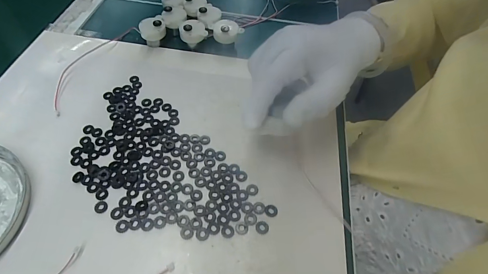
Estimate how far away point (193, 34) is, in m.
0.34
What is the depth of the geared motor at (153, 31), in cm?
35.7
